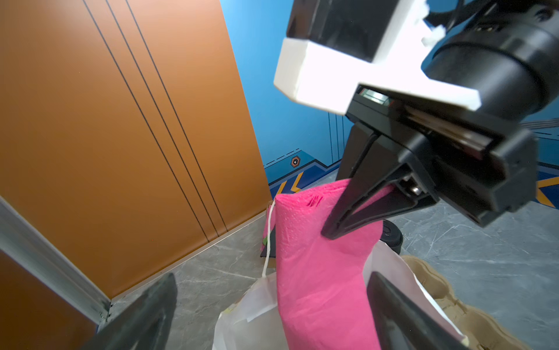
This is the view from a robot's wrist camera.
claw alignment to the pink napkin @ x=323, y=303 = Right 4.7 cm, down 9.0 cm
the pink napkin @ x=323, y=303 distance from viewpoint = 17.6 cm
